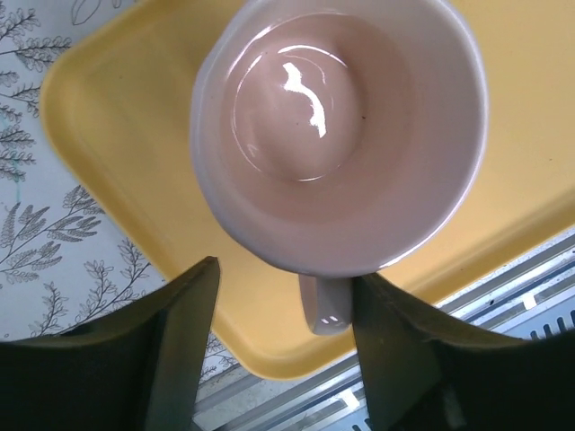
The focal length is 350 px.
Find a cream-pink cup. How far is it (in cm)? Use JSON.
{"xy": [334, 228], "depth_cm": 12.1}
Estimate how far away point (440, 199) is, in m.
0.110
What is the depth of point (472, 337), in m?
0.068
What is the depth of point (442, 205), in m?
0.109
